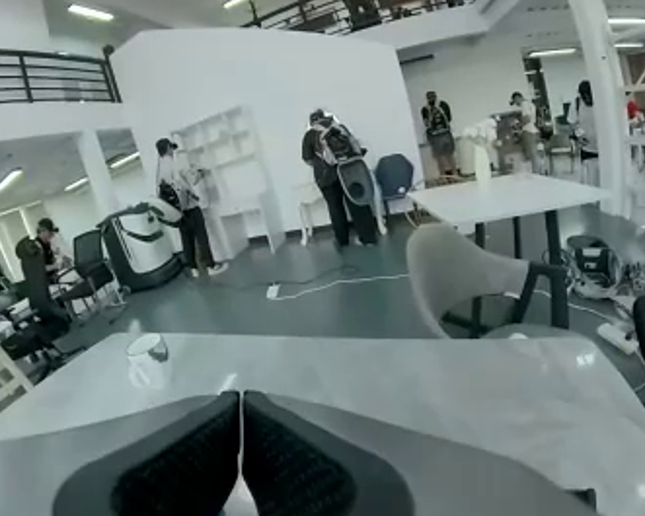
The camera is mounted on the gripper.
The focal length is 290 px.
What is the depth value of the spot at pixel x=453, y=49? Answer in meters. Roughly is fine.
4.8
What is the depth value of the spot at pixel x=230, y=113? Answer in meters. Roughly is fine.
3.5
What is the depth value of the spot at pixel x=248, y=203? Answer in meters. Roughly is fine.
3.7
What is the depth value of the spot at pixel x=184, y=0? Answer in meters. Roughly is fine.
5.6
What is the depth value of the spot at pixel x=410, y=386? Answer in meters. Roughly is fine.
0.4
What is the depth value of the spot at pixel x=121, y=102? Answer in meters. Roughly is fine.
3.7
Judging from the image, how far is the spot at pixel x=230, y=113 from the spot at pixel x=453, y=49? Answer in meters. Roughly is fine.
4.3
